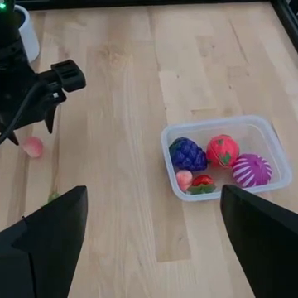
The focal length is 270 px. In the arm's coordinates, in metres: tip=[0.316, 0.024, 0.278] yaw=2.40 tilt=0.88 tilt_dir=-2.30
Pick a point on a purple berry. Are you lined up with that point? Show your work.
Purple berry: pixel (188, 153)
Spot straight below the gripper: (139, 271)
Gap right in the picture ≈ 0.075 m
Gap up in the picture ≈ 0.156 m
Picture right, in the arm's axes = (cos(yaw), sin(yaw)) = (cos(2.40), sin(2.40)) = (-0.737, 0.675)
Picture up, in the arm's axes = (-sin(yaw), cos(yaw)) = (-0.675, -0.737)
Move = gap right * picture right + gap up * picture up = 0.075 * (-0.737, 0.675) + 0.156 * (-0.675, -0.737) = (-0.161, -0.064) m
Target = tip + move = (0.316, 0.024) + (-0.161, -0.064) = (0.155, -0.040) m
Distance to move = sqrt((-0.161)^2 + (-0.064)^2) = 0.173 m
Lined up (within 0.02 m)? 0.173 >= 0.02, so no
